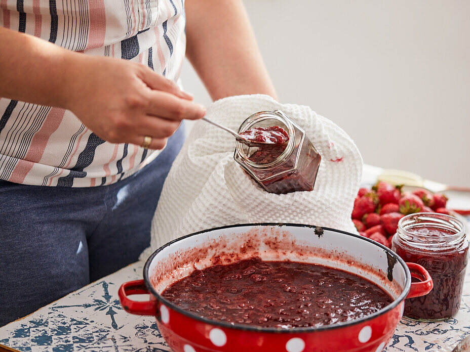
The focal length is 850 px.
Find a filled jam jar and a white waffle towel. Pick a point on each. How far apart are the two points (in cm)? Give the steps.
Filled jam jar: at (436, 259), depth ≈ 88.2 cm
White waffle towel: at (236, 191), depth ≈ 93.2 cm
Gap in the image plane ≈ 22.0 cm
Depth gap = 93.2 - 88.2 = 5.0 cm
Straight-line distance = √(gap in the image plane² + depth gap²) = √(22.0² + 5.0²) = 22.6 cm
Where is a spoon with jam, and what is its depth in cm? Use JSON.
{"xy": [257, 134], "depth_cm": 87.3}
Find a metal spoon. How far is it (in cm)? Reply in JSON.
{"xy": [239, 136], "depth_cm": 85.9}
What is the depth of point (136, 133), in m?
0.763
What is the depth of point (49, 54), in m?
0.774
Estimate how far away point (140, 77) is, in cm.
75.7
